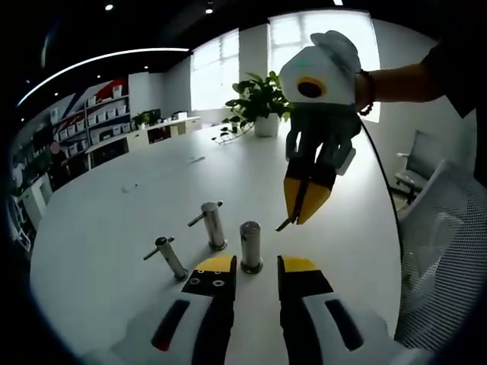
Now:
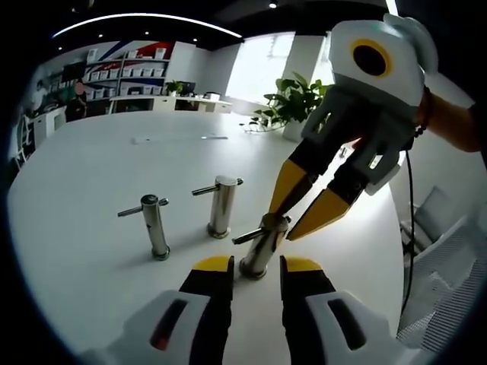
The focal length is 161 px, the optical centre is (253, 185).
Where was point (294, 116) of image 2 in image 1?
[259, 114]
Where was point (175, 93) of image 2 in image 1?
[144, 124]
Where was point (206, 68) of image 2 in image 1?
[165, 90]
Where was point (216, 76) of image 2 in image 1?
[177, 95]
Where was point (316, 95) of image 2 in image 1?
[273, 86]
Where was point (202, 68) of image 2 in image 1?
[162, 92]
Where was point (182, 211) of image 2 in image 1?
[186, 238]
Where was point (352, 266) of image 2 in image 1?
[341, 238]
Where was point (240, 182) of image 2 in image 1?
[220, 203]
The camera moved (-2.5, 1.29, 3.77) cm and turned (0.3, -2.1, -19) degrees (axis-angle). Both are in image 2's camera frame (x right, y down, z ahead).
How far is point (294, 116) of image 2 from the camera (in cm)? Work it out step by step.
In image 1: (259, 114)
Lens distortion: too large to triangulate
Depth ~ 67.7 cm
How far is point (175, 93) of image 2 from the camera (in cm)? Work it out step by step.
In image 1: (144, 124)
Lens distortion: too large to triangulate
Depth ~ 263.4 cm
